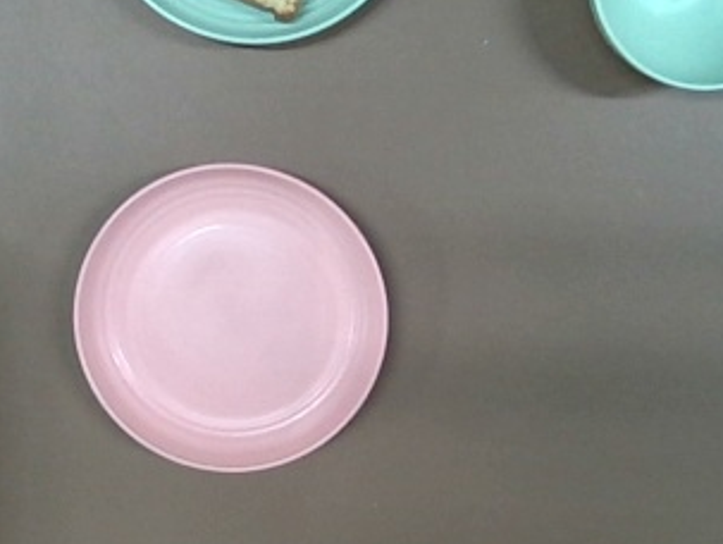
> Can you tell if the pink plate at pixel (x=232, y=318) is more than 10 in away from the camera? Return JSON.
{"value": true}
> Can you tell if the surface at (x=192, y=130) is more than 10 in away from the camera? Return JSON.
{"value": true}
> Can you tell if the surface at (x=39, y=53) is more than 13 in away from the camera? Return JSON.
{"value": true}
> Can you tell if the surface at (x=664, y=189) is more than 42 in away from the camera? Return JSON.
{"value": false}
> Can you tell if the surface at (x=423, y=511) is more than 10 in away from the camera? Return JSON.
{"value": true}
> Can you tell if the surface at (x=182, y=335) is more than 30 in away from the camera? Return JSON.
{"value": false}
